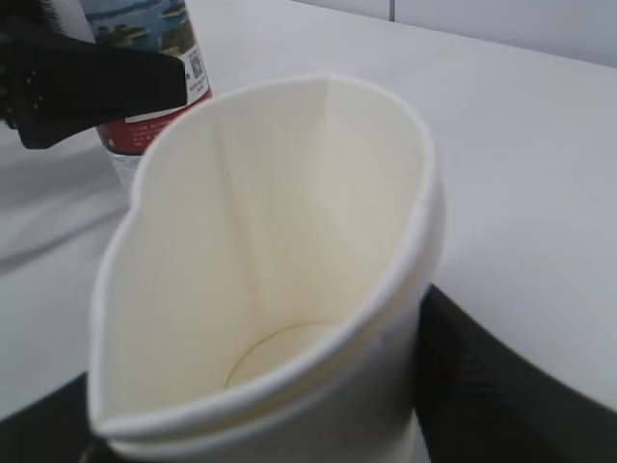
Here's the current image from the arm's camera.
| range to the point at 510,223 | 8.9 in. |
| depth of the point at 148,128 | 9.3 in. |
| the point at 460,78 ↔ the point at 148,128 distance | 9.5 in. |
| the point at 460,78 camera range | 14.3 in. |
| farther from camera (the point at 203,80 vs the point at 461,69) | The point at 461,69. |
